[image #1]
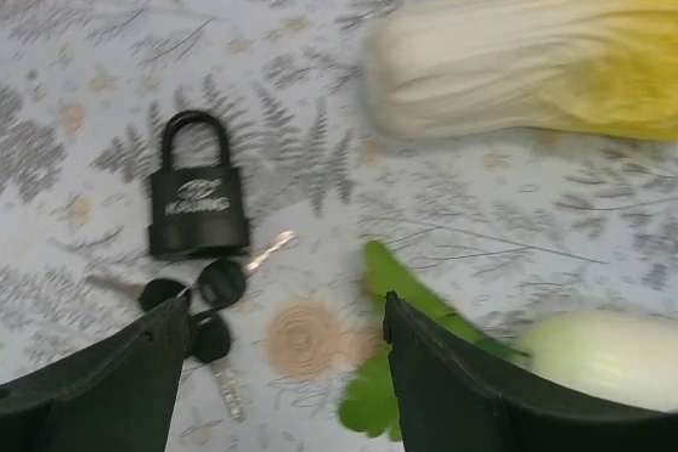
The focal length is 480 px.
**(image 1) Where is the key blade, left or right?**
left

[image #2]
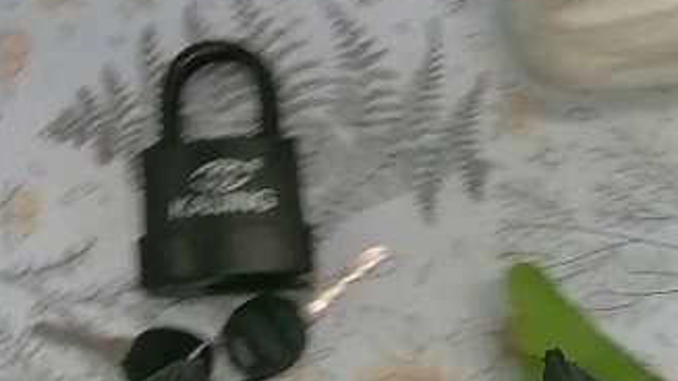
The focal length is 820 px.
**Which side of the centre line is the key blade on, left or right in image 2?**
left

